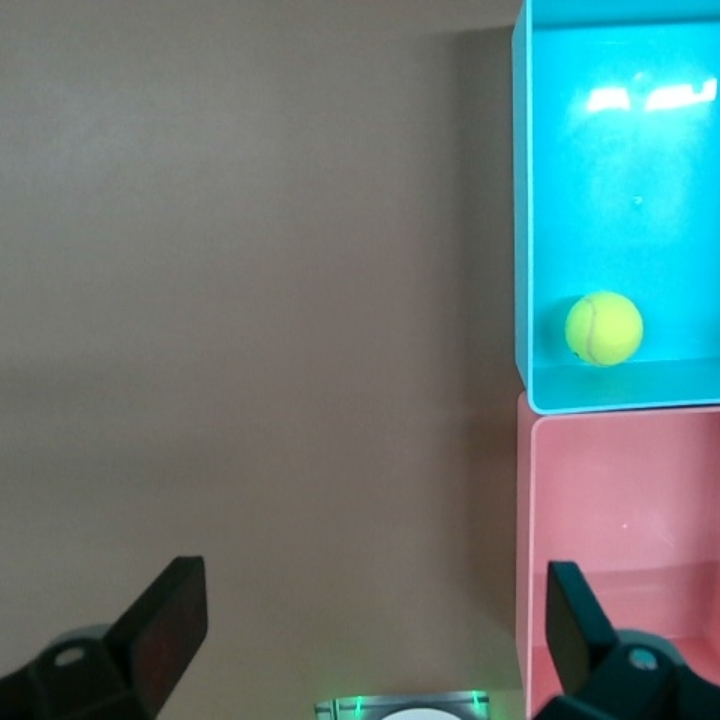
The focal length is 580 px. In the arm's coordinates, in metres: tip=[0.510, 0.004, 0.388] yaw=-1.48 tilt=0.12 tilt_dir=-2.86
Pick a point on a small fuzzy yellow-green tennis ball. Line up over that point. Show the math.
Small fuzzy yellow-green tennis ball: at (603, 323)
Where the gripper would land: (394, 331)
Offset right in the picture ≈ 0.177 m
Offset up in the picture ≈ 0.015 m
Picture right, in the arm's axes = (cos(yaw), sin(yaw)) = (cos(-1.48), sin(-1.48)) = (0.091, -0.996)
Picture up, in the arm's axes = (-sin(yaw), cos(yaw)) = (0.996, 0.091)
Move = offset right · picture right + offset up · picture up = 0.177 · (0.091, -0.996) + 0.015 · (0.996, 0.091) = (0.031, -0.175) m
Target = tip + move = (0.510, 0.004) + (0.031, -0.175) = (0.541, -0.171) m
Distance to move = √(0.031² + (-0.175)²) = 0.178 m
Already lined up (within 0.02 m)? 0.178 ≥ 0.02, so no
